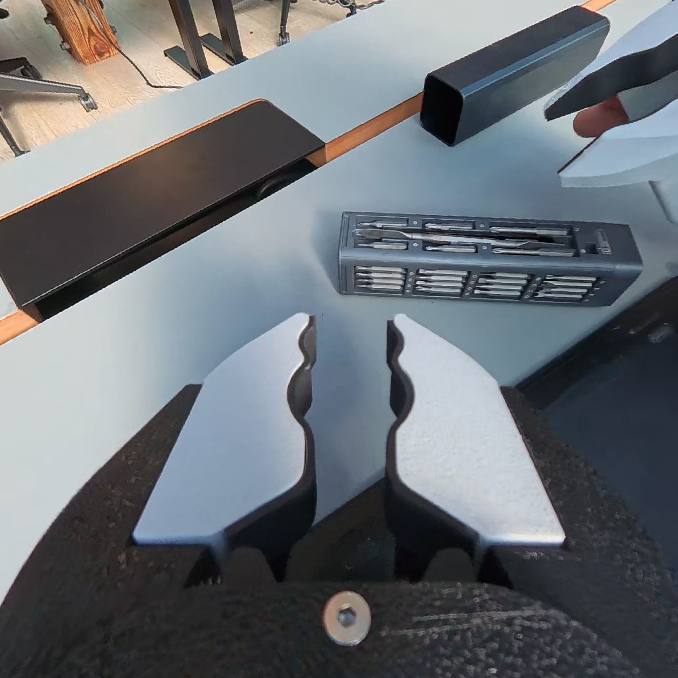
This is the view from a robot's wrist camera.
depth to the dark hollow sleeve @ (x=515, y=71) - 308 millimeters.
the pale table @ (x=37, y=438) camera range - 216 millimeters.
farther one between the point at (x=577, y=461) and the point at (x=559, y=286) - The point at (x=559, y=286).
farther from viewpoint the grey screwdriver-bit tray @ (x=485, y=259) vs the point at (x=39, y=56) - The point at (x=39, y=56).
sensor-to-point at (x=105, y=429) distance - 218 millimeters.
